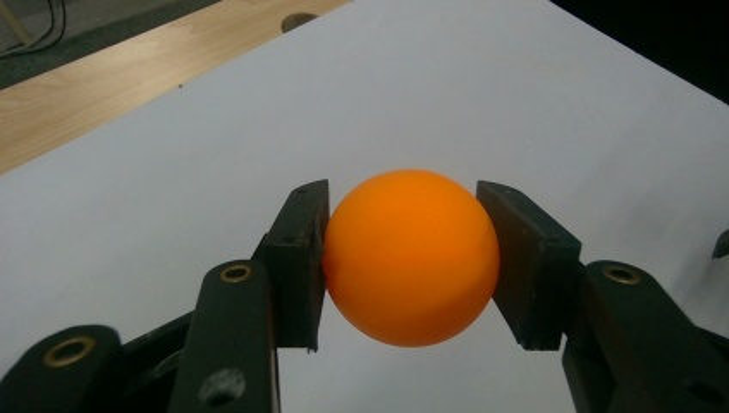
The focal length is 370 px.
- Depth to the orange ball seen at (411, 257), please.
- It's about 3.1 in away.
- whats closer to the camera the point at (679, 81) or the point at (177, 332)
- It looks like the point at (177, 332) is nearer.
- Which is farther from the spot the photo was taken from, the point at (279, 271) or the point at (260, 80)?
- The point at (260, 80) is further.
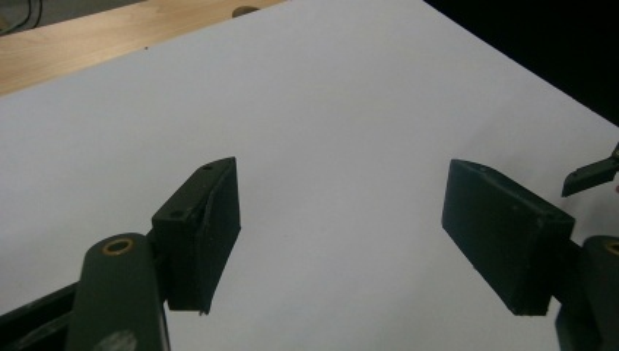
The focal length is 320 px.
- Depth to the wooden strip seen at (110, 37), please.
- It's about 13.4 in away.
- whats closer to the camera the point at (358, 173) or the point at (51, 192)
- It looks like the point at (51, 192) is nearer.
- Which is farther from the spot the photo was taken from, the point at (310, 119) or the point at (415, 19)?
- The point at (415, 19) is further.
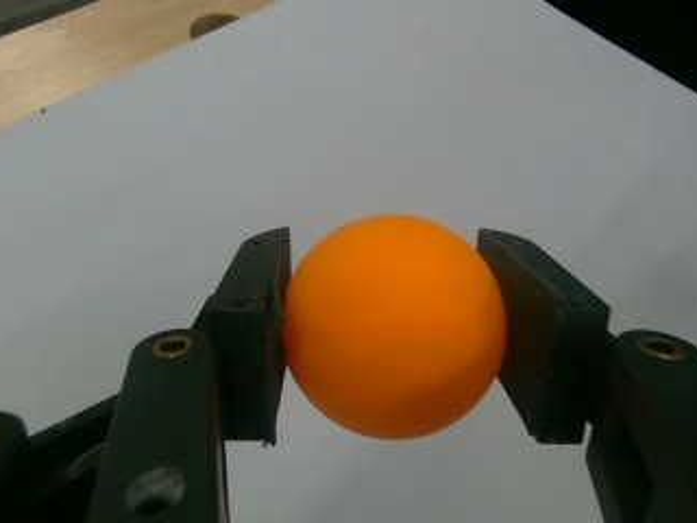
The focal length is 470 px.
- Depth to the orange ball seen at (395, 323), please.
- It's about 3.1 in away.
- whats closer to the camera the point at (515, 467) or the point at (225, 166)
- It looks like the point at (515, 467) is nearer.
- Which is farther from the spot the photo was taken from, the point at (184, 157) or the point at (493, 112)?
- The point at (493, 112) is further.
